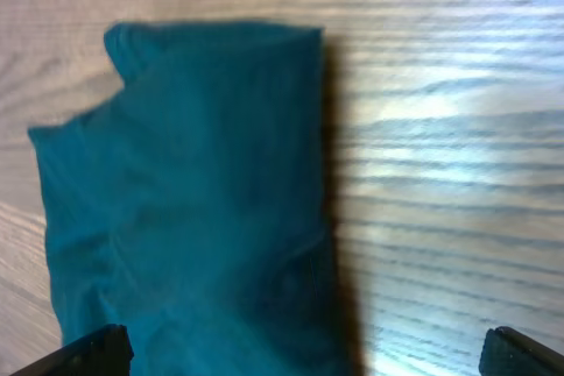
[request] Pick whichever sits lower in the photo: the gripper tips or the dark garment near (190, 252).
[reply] The gripper tips
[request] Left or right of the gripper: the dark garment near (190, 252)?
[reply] Left
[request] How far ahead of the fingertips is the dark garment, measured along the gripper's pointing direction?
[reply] 4.6cm
